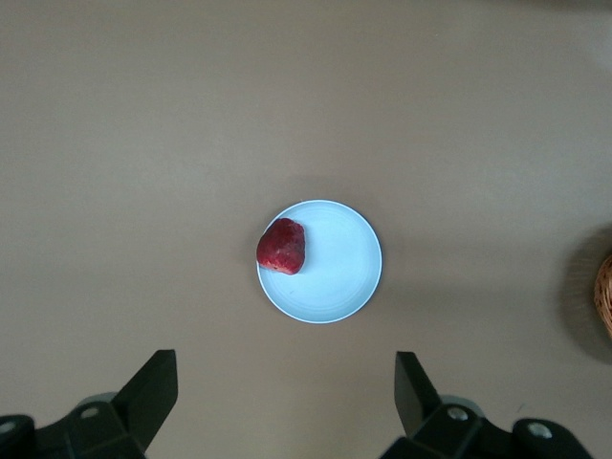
**left or right to line up w/ the light blue plate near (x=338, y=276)?**
right

**left or right of the jaws: the dark red apple**
left

**How far forward must the end effector still travel before its fingertips come level with the dark red apple, in metres?**
0.378 meters

**The light blue plate — how far ahead of the fingertips along the approach axis, in metres?**
0.443 meters

**Is the dark red apple higher or lower than the gripper's aim point in the wrist camera, and by what distance, in metres?**
up 0.011 meters

